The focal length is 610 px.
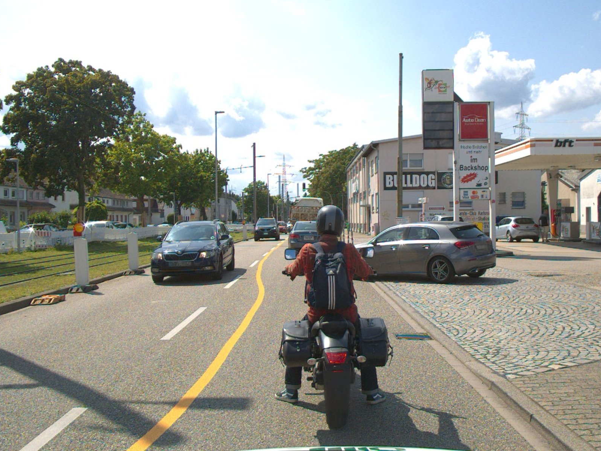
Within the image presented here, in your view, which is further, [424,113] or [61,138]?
[61,138]

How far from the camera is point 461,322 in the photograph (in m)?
8.91

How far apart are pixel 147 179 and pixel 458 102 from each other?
4215cm

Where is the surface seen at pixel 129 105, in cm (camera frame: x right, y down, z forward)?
(-1179, -788, 4242)

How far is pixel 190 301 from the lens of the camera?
39.0ft

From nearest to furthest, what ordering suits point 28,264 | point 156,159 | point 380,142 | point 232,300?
1. point 232,300
2. point 28,264
3. point 380,142
4. point 156,159

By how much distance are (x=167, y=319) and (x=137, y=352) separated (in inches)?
99.2

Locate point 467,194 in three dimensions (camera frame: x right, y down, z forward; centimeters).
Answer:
(707, -123, 2536)

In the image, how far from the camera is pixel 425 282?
1460 centimetres

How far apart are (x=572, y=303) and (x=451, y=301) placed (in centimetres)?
209

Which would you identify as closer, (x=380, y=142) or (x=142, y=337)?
(x=142, y=337)

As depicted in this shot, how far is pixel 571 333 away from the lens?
7.77 meters

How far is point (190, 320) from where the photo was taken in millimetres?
9493

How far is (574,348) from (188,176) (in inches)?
2662

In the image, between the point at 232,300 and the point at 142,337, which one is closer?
the point at 142,337

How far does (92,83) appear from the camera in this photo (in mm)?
39270

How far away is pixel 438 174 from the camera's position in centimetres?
4931

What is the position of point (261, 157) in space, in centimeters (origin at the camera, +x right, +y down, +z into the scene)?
(-451, -750, 7017)

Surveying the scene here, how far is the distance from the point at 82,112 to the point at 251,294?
1173 inches

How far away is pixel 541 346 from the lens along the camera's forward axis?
711cm

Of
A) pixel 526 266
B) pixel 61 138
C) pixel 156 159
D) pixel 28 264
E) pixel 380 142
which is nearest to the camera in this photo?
pixel 526 266

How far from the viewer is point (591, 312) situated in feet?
30.1

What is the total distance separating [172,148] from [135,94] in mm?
16133
